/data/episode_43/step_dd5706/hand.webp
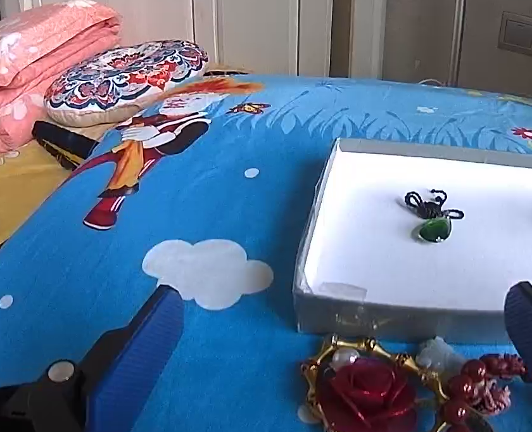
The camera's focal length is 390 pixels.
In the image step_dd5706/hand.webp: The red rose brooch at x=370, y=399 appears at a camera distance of 14 cm.
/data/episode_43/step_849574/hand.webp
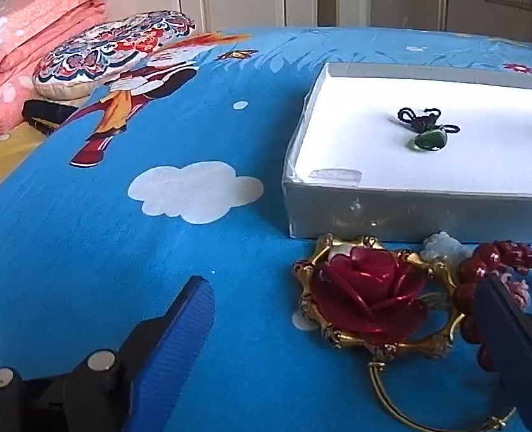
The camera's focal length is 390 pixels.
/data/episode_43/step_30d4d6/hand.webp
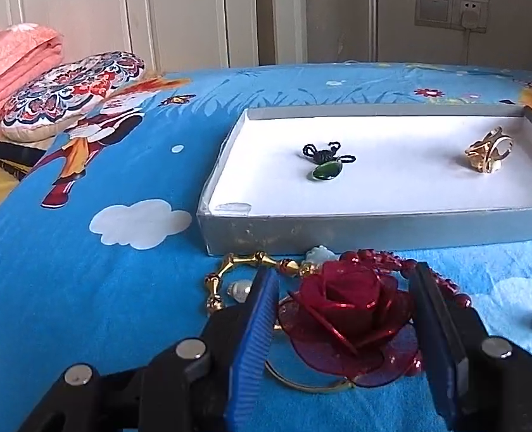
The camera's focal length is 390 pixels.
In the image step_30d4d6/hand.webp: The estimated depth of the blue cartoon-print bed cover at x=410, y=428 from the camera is 14 cm.
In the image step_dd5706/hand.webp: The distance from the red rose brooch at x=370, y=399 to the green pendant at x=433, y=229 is 14 cm.
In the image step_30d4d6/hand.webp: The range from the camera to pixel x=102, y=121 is 46 cm.
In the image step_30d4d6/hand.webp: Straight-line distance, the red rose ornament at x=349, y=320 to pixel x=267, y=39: 92 cm.
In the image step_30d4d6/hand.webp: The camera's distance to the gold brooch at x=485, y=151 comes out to 27 cm.
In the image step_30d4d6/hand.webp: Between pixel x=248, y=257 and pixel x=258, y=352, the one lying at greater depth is pixel x=248, y=257.
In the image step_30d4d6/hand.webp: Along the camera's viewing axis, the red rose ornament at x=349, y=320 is 10 cm out.
